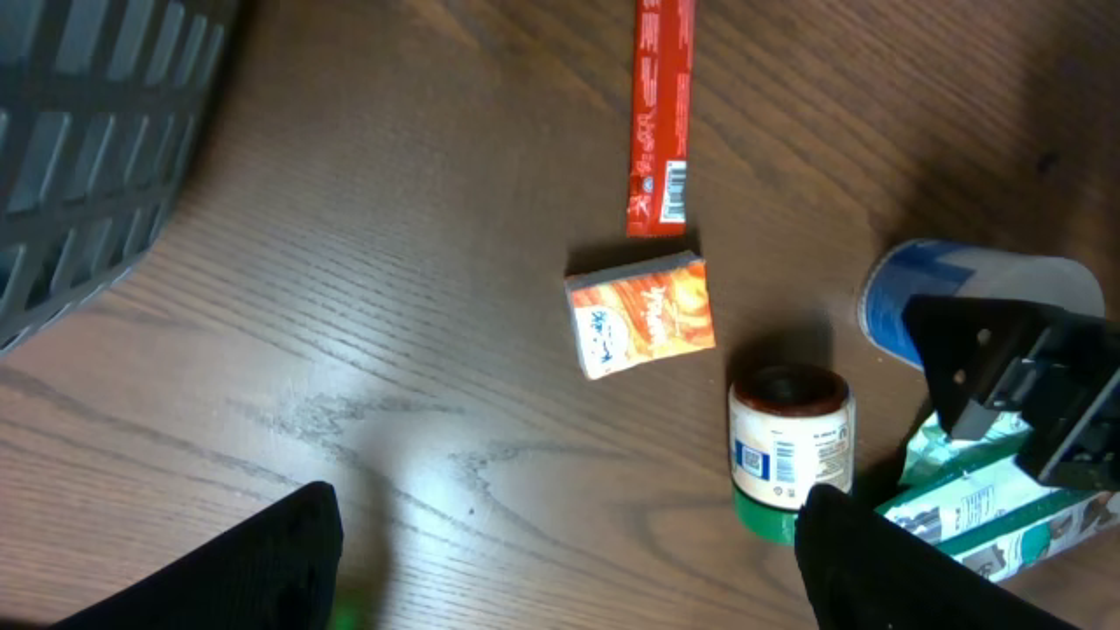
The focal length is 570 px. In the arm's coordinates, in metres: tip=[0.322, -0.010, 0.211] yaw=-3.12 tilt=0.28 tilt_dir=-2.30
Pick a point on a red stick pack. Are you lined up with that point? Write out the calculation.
Red stick pack: pixel (662, 32)
Going straight down, the gripper lands at: (483, 275)
Offset right in the picture ~ 0.090 m
Offset up in the picture ~ 0.123 m
Picture right, in the arm's axes = (cos(yaw), sin(yaw)) = (cos(-3.12), sin(-3.12)) = (-1.000, -0.022)
Picture up, in the arm's axes = (-sin(yaw), cos(yaw)) = (0.022, -1.000)
Move = offset right * picture right + offset up * picture up = 0.090 * (-1.000, -0.022) + 0.123 * (0.022, -1.000) = (-0.087, -0.125) m
Goal = tip + move = (0.322, -0.010) + (-0.087, -0.125) = (0.235, -0.135) m
Length of the move = sqrt((-0.087)**2 + (-0.125)**2) = 0.152 m
Lined up (within 0.02 m)? 0.152 >= 0.02, so no
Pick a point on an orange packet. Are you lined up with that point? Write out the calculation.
Orange packet: pixel (639, 303)
Going straight down, the gripper lands at: (483, 275)
Offset right in the picture ~ 0.078 m
Offset up in the picture ~ -0.010 m
Picture right, in the arm's axes = (cos(yaw), sin(yaw)) = (cos(-3.12), sin(-3.12)) = (-1.000, -0.022)
Picture up, in the arm's axes = (-sin(yaw), cos(yaw)) = (0.022, -1.000)
Move = offset right * picture right + offset up * picture up = 0.078 * (-1.000, -0.022) + (-0.010) * (0.022, -1.000) = (-0.078, 0.008) m
Goal = tip + move = (0.322, -0.010) + (-0.078, 0.008) = (0.244, -0.002) m
Length of the move = sqrt((-0.078)**2 + 0.008**2) = 0.078 m
Lined up (within 0.02 m)? 0.078 >= 0.02, so no
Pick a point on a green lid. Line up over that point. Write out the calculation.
Green lid: pixel (767, 522)
Going straight down, the gripper lands at: (483, 275)
Offset right in the picture ~ 0.154 m
Offset up in the picture ~ -0.135 m
Picture right, in the arm's axes = (cos(yaw), sin(yaw)) = (cos(-3.12), sin(-3.12)) = (-1.000, -0.022)
Picture up, in the arm's axes = (-sin(yaw), cos(yaw)) = (0.022, -1.000)
Move = offset right * picture right + offset up * picture up = 0.154 * (-1.000, -0.022) + (-0.135) * (0.022, -1.000) = (-0.157, 0.132) m
Goal = tip + move = (0.322, -0.010) + (-0.157, 0.132) = (0.165, 0.122) m
Length of the move = sqrt((-0.157)**2 + 0.132**2) = 0.205 m
Lined up before moving (within 0.02 m)? 0.205 >= 0.02, so no
